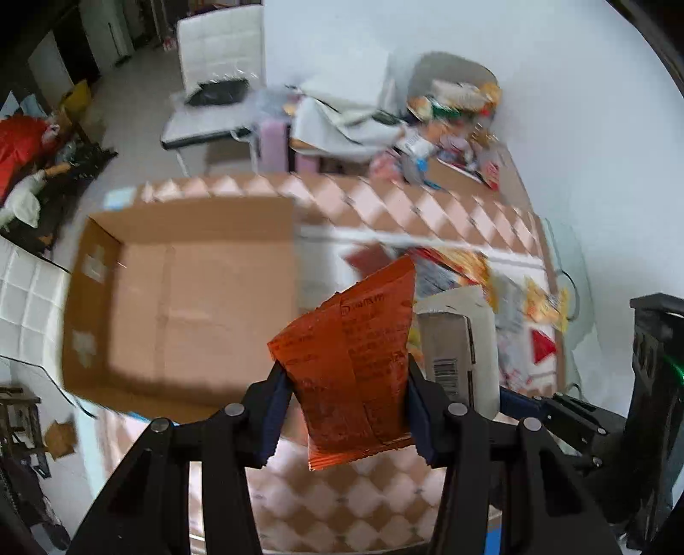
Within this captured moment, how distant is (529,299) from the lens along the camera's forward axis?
0.417 metres

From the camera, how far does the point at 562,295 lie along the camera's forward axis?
41.1cm

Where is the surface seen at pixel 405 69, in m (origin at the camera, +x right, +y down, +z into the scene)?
(0.239, -0.859, 0.728)

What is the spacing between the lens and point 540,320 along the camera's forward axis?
1.337 ft

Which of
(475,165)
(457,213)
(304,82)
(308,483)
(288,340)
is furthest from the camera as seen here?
(475,165)

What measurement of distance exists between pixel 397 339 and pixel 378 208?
14.13 inches

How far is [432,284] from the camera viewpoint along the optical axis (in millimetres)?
360

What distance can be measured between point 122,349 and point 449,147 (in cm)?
107.0

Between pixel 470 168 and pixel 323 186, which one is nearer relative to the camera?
pixel 323 186

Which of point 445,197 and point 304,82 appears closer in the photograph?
point 445,197

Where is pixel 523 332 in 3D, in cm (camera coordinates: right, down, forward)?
(33.0, 7.7, 39.9)

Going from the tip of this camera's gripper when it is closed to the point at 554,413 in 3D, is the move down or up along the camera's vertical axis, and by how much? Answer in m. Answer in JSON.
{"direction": "down", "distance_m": 0.061}

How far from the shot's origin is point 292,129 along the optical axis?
0.744m

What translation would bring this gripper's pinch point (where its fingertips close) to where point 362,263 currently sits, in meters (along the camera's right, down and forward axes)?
(0.026, -0.074, 0.252)

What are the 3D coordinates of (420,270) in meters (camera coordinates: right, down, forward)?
(0.110, -0.028, 0.365)

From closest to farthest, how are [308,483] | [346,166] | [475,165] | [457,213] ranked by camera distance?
[308,483] < [457,213] < [475,165] < [346,166]

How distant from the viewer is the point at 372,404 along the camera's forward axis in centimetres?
9.6

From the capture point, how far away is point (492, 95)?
656 millimetres

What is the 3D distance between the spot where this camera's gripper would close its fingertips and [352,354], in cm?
3.7

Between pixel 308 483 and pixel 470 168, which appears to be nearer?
pixel 308 483

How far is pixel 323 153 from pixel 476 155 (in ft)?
1.947

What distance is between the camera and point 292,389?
106 millimetres

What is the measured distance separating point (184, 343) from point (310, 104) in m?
0.822

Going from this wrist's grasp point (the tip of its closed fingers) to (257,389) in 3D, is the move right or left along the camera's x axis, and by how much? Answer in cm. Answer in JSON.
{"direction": "left", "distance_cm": 3.2}

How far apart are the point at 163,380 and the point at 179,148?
37.44 inches

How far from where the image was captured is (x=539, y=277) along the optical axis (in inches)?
17.35

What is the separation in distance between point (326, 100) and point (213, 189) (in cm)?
64.2
